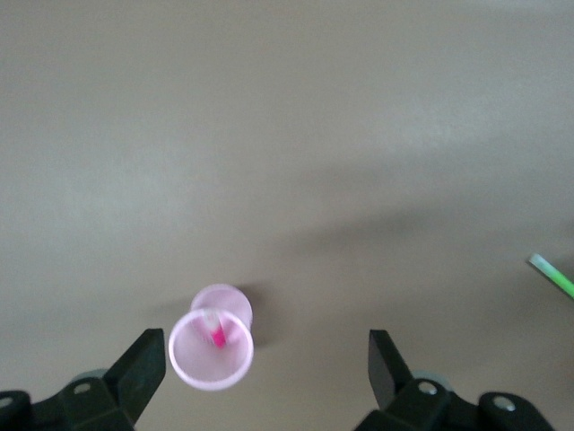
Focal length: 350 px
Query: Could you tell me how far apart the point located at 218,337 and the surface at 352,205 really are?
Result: Approx. 25 cm
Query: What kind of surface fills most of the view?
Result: It is a plain, smooth greyish-beige surface with soft reflections and shadows.
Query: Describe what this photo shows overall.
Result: A translucent pink cup-like object with something bright pink inside it rests on a plain, smooth surface. The end of a green stick-like object with a pale tip comes in from the right edge. Two black gripper fingers reach in from the bottom corners of the view.
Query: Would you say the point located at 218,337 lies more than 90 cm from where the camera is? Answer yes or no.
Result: No
